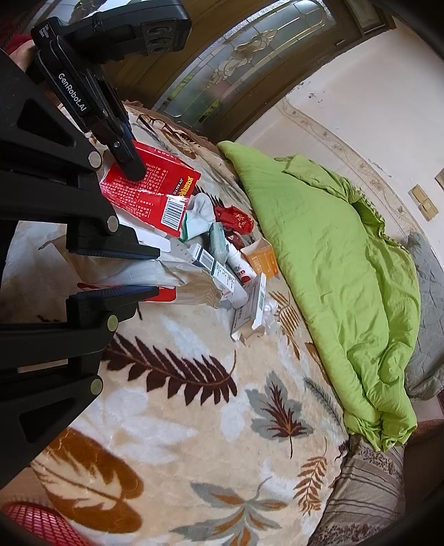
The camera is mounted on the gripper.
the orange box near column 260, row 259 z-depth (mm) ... 360
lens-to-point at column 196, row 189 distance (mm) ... 444
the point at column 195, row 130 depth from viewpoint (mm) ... 1071
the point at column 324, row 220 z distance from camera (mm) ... 608
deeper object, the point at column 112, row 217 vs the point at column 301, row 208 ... point at column 301, row 208
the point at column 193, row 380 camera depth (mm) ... 191
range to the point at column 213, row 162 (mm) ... 698
